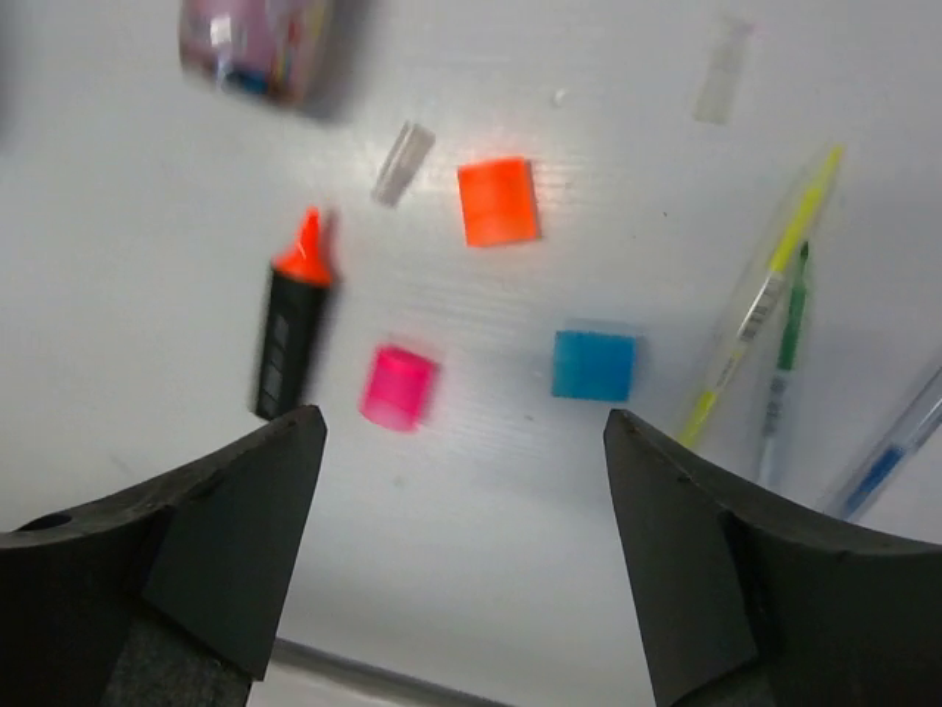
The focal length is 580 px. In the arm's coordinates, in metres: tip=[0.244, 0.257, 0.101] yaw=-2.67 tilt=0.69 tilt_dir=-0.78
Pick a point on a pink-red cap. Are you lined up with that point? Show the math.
Pink-red cap: pixel (398, 394)
Going straight down, the gripper lands at: (529, 348)
Gap right in the image ≈ -0.054 m
Gap up in the image ≈ -0.021 m
Image right, in the arm's axes = (cos(yaw), sin(yaw)) = (cos(-2.67), sin(-2.67)) = (-0.891, -0.454)
Image up, in the arm's axes = (-sin(yaw), cos(yaw)) = (0.454, -0.891)
Move = gap right × image right + gap up × image up = -0.054 × (-0.891, -0.454) + (-0.021) × (0.454, -0.891) = (0.039, 0.043) m
Goal = tip + move = (0.244, 0.257) + (0.039, 0.043) = (0.283, 0.300) m
Distance to move = √(0.039² + 0.043²) = 0.058 m
Lined up (within 0.02 m)? 0.058 ≥ 0.02, so no
